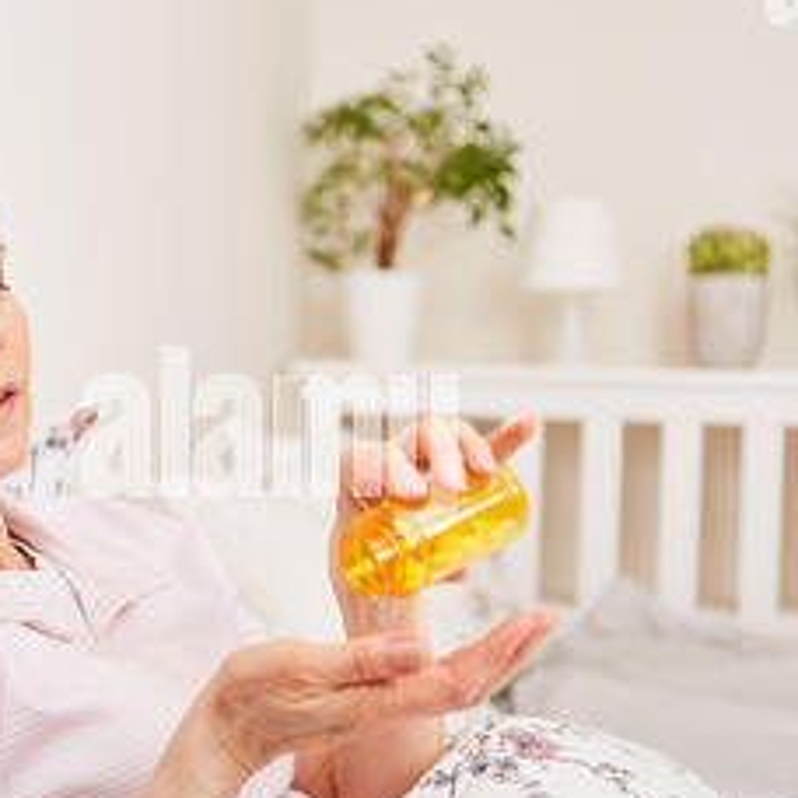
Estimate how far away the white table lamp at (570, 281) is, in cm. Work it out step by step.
Endpoints: (572, 198), (572, 363)
True size ≈ 28.3 cm
Size in pixels = 363 − 198 = 165 px
Focal length ≈ 1420 px
Depth = focal length × true size / size in pixels = 1420 × 28.3 / 165 = 243.6 cm
